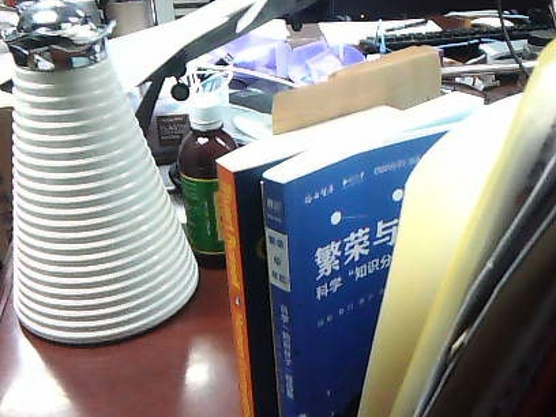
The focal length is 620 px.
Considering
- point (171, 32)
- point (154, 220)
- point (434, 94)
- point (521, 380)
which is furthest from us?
point (171, 32)

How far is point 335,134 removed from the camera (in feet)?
1.22

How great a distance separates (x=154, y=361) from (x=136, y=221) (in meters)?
0.12

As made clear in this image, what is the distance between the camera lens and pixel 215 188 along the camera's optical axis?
0.61 meters

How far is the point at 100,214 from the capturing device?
52.5 centimetres

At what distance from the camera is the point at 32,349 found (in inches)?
22.17

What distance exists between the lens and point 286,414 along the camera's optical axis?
0.39 meters

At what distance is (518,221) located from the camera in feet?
0.63

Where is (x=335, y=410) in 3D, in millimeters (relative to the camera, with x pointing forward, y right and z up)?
(392, 37, -128)

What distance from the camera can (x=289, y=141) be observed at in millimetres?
373

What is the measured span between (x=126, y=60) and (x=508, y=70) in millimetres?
717

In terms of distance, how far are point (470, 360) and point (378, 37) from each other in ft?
3.76

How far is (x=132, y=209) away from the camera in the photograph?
21.36 inches

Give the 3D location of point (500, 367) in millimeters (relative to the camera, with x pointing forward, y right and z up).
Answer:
(304, 111, -79)

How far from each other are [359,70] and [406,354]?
209 mm

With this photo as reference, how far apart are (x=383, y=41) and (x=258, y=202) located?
3.273 feet

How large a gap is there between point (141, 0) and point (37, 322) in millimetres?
556

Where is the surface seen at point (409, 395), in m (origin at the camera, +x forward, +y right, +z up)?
(0.267, 0.057, -0.081)

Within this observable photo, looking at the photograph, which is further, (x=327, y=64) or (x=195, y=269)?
(x=327, y=64)

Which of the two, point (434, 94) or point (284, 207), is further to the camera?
point (434, 94)

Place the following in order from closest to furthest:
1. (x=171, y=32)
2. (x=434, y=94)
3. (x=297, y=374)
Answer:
(x=297, y=374) → (x=434, y=94) → (x=171, y=32)

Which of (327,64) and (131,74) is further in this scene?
(327,64)

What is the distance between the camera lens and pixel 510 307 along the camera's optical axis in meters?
0.24
